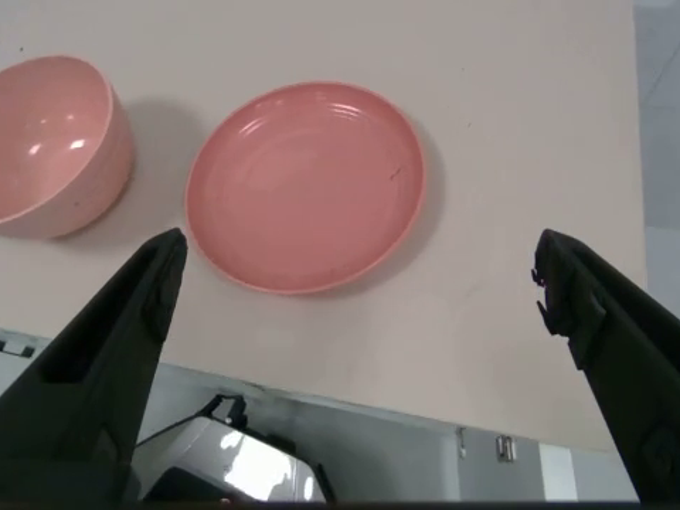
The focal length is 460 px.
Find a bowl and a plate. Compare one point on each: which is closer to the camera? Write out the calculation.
Bowl: pixel (29, 160), depth ≈ 37.3 cm
Plate: pixel (305, 189), depth ≈ 33.4 cm
Compare the depths: 33.4 < 37.3
Closer to the camera: plate
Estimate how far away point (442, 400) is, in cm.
25.8
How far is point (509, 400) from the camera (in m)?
0.251
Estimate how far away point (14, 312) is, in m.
0.340
